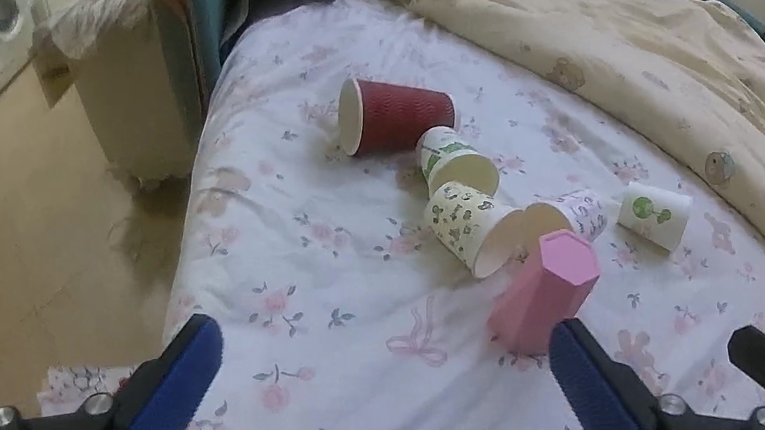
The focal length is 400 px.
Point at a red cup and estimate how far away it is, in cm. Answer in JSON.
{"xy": [380, 115], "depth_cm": 40.5}
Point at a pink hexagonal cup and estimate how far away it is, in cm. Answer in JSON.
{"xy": [559, 275], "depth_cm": 24.5}
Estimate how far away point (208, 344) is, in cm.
9.8
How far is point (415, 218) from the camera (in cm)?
38.9
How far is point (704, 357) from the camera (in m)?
0.277
